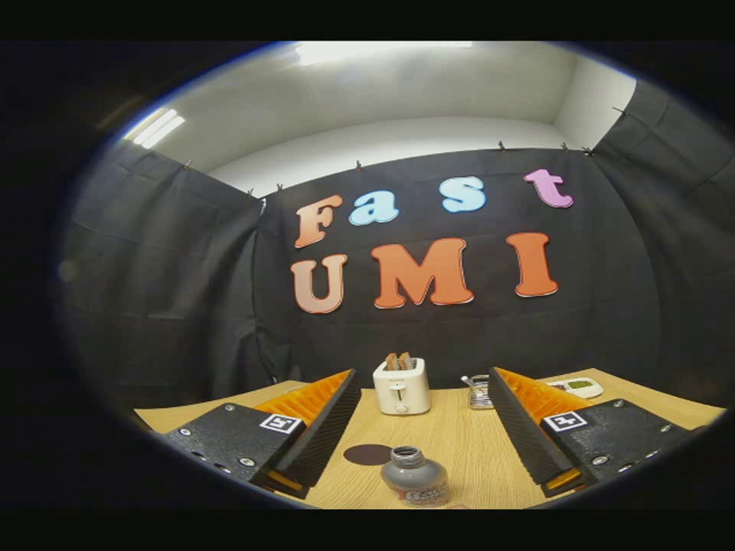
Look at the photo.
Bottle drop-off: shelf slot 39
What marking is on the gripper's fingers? Black and white square tags
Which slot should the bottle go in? The bottle should go in shelf slot 39.
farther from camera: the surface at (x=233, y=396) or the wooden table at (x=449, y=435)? the surface at (x=233, y=396)
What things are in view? There is a white toaster with bread, a grey bottle, a dark round mat, a clear container, a white dish, gripper fingers and large letters on a black curtain.
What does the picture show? A fisheye view shows two gripper fingers over a wooden table with a few items on it, in front of a black curtain with colorful letters.
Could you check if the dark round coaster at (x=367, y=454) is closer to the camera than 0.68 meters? yes
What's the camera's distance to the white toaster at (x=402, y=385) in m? 0.528 meters
